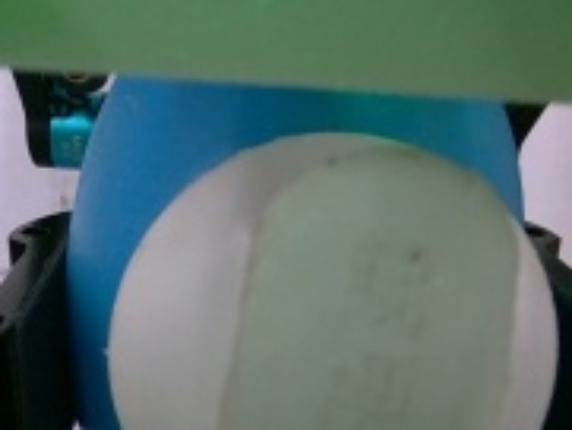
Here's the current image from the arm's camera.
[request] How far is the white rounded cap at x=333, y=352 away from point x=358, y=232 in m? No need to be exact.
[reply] 0.01 metres
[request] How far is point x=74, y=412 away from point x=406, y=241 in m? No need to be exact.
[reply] 0.06 metres
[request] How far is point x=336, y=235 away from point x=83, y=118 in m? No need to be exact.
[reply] 0.11 metres
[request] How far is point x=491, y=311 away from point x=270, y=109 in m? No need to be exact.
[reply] 0.03 metres
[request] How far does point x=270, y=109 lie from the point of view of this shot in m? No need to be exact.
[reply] 0.08 metres
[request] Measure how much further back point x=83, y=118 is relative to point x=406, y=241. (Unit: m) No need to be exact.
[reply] 0.09 metres
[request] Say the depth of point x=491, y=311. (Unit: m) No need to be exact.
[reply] 0.07 metres
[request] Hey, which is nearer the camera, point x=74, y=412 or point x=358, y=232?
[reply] point x=358, y=232
